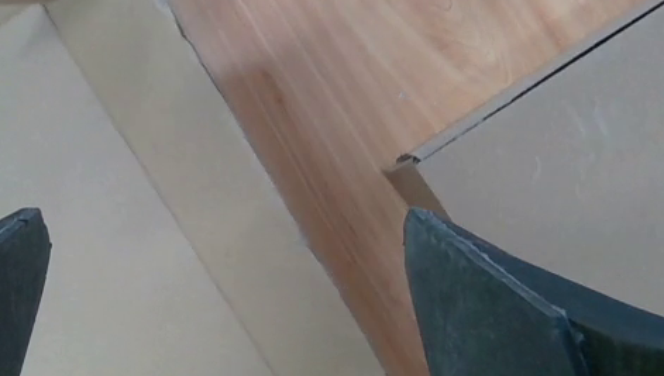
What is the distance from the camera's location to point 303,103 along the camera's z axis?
34.3 centimetres

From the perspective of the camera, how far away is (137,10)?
0.202 metres

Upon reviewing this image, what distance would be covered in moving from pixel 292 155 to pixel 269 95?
3.7cm

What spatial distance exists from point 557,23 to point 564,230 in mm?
126

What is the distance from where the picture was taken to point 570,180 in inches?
11.16

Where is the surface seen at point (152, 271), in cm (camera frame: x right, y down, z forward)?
(-8.0, 3.7, 26.3)

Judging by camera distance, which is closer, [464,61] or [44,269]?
[44,269]

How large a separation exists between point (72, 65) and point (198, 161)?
0.067 metres

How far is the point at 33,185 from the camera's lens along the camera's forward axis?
0.826 ft

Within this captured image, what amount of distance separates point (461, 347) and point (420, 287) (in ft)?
0.079

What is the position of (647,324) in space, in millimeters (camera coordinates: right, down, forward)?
(40, 17, 88)

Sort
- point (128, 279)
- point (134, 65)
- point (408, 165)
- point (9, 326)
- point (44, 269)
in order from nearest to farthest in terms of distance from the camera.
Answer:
point (9, 326), point (44, 269), point (134, 65), point (128, 279), point (408, 165)

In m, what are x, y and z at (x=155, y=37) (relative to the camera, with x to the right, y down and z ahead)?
(-0.062, -0.053, 0.204)

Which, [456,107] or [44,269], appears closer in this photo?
[44,269]

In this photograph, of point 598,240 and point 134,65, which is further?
point 598,240

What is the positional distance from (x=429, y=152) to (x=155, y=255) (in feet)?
0.428

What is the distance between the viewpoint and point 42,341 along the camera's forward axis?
27.9cm

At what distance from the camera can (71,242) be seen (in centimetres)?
26.1

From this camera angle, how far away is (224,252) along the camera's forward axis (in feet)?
0.801

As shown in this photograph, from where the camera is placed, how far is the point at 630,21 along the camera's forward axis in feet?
0.935

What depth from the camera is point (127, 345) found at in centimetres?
27.7

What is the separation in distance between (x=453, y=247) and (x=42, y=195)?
20.0cm

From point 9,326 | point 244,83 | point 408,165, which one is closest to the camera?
point 9,326
